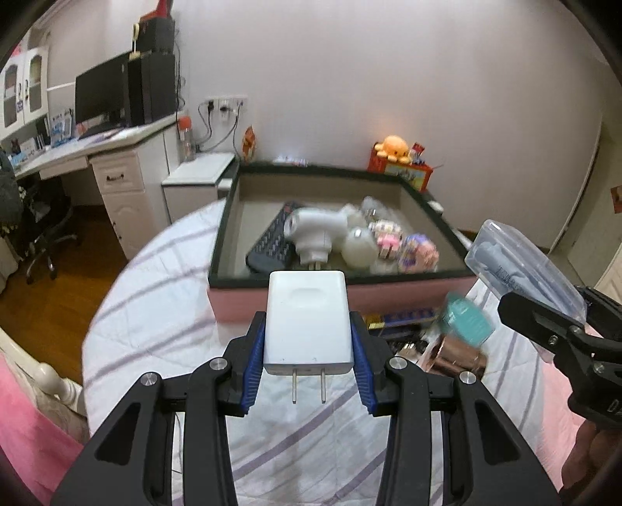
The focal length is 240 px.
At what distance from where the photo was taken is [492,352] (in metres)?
0.196

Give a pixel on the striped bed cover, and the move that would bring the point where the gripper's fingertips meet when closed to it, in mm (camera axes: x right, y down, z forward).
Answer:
(163, 311), offset (-140, 20, 73)

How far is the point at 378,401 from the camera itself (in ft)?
0.209

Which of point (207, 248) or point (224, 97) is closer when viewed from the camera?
point (207, 248)

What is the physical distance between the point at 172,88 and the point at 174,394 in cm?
143.0

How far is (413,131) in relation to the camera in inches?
47.47

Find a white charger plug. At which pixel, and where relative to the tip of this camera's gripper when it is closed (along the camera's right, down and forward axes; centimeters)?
(307,323), offset (0.1, -0.5, -2.8)

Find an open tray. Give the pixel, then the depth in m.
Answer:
(224, 234), 0.234 m

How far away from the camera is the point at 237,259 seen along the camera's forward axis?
0.266m

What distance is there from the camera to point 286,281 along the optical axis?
0.389 feet

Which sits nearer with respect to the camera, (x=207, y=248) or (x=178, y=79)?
(x=207, y=248)

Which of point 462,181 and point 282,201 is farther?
point 462,181

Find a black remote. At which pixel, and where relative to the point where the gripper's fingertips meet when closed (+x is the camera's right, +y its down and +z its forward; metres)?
(272,243), offset (-0.036, -0.049, 0.136)

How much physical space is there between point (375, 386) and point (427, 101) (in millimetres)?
1551

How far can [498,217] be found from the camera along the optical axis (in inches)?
62.69

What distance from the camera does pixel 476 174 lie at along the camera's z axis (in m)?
1.356

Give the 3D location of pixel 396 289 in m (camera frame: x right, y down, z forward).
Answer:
(0.084, 0.030, 0.208)

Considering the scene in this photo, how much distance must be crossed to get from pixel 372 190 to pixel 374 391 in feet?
1.228

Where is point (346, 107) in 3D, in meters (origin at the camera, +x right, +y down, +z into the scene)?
(0.229, -0.826, 1.131)

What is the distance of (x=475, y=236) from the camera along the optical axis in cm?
171.3

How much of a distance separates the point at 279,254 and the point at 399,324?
0.463ft
